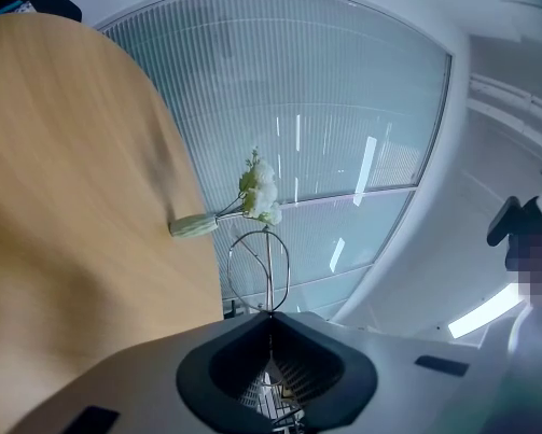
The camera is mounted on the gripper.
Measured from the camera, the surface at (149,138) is 333 mm away.
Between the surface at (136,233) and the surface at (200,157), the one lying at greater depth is the surface at (200,157).
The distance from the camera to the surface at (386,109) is 716 mm.
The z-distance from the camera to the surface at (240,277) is 1371 mm.
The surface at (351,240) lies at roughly 1363 mm from the camera.
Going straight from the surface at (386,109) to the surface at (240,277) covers 1598 mm.
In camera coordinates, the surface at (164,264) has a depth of 321 mm.
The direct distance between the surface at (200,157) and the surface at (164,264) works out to 574 mm.
